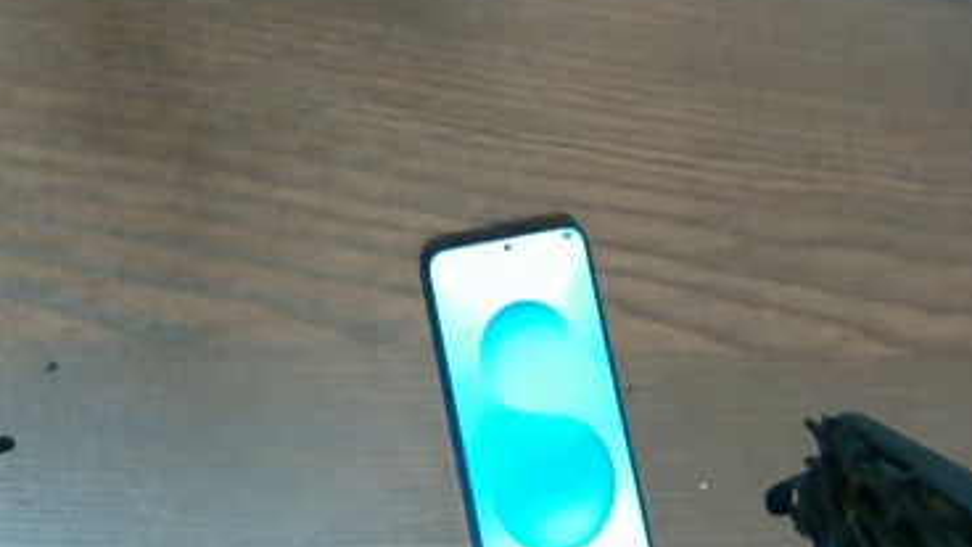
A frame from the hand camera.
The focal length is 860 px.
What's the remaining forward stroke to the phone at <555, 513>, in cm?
Roughly 17.6cm.
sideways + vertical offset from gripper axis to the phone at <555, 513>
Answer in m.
Move 0.069m to the right and 0.206m down.
